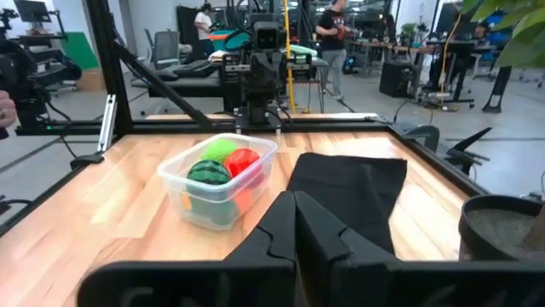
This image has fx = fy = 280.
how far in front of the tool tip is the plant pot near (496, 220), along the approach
That'd be 14.8 centimeters.

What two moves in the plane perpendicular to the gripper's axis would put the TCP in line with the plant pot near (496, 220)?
Shift 22.4 centimeters to the right and 10.7 centimeters down.

